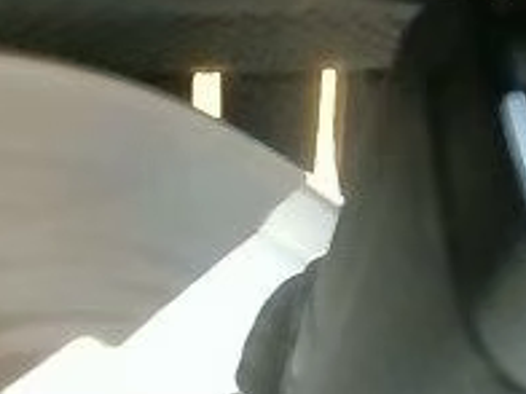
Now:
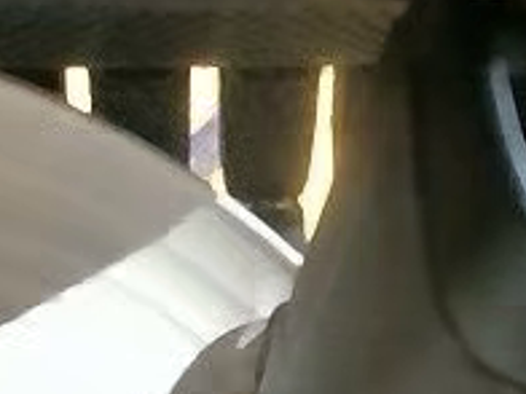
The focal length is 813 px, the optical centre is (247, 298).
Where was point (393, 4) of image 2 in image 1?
on the gripper
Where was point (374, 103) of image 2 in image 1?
on the gripper
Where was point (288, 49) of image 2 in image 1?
on the gripper
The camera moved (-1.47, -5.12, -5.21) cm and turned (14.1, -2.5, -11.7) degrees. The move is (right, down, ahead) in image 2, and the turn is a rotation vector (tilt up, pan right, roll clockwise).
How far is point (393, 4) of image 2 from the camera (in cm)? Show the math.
Match in image 1: it moves with the camera, so can't triangulate
Depth ~ 6.2 cm
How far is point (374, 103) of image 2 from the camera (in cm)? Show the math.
Match in image 1: it moves with the camera, so can't triangulate
Depth ~ 5.8 cm
